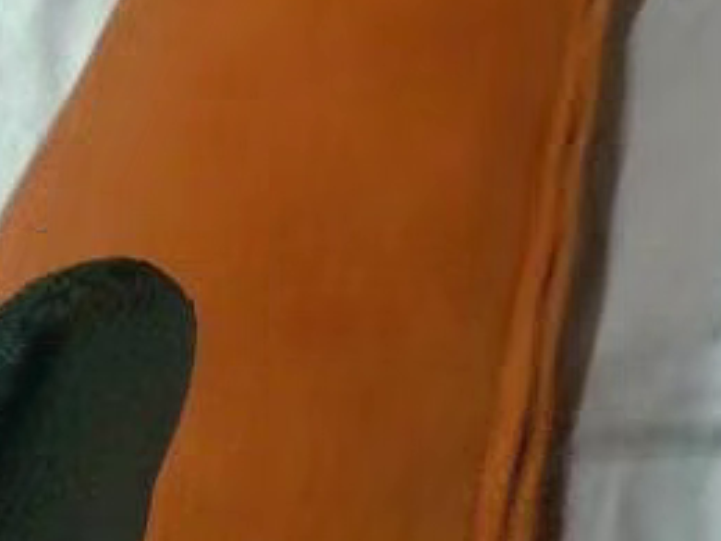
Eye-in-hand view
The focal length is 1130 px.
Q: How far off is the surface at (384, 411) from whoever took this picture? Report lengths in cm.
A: 24.6 cm
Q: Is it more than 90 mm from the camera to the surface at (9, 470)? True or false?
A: false
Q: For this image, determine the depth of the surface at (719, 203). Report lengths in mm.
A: 329 mm
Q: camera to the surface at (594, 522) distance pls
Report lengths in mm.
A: 263 mm
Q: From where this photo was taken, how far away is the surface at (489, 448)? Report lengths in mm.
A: 249 mm
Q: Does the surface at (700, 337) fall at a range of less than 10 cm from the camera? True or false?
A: false
